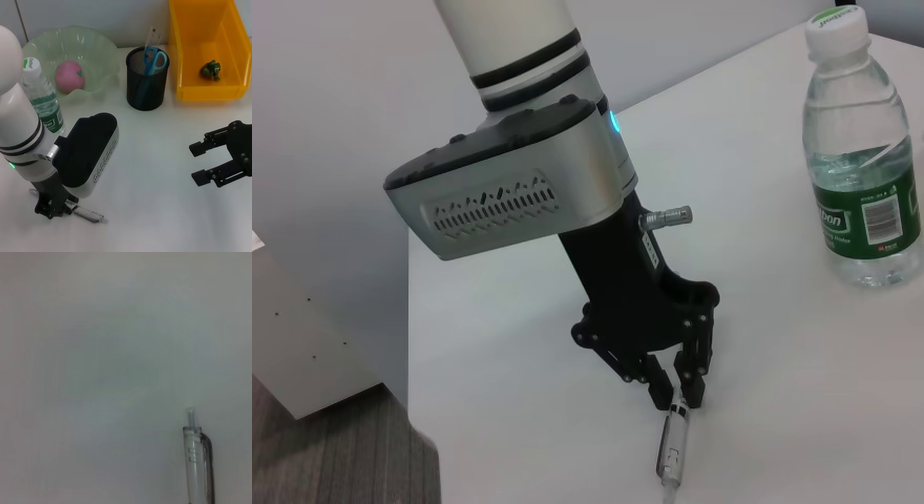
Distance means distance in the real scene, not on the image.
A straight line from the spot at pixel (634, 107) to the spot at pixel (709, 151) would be 205 mm long.
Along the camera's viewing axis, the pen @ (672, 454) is 364 mm out.
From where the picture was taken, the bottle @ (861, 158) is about 368 mm away.
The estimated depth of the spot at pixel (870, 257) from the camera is 404 mm.
